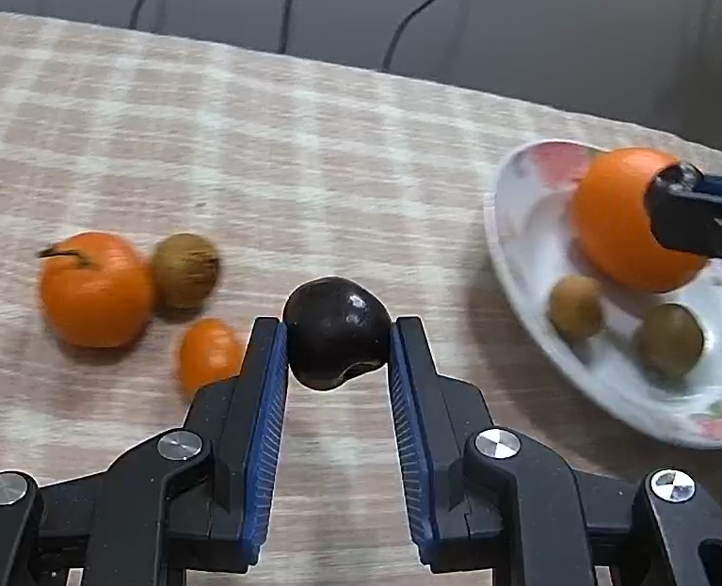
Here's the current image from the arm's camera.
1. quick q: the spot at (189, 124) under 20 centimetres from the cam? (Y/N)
N
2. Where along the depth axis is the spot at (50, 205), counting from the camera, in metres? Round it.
Estimated at 0.20 metres.
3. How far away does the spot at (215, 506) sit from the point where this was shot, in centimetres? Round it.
I'd say 8 centimetres.
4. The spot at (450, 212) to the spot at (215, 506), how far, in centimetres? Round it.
Just about 22 centimetres.
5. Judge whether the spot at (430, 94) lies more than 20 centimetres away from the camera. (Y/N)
Y
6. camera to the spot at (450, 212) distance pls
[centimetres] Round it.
Roughly 27 centimetres.
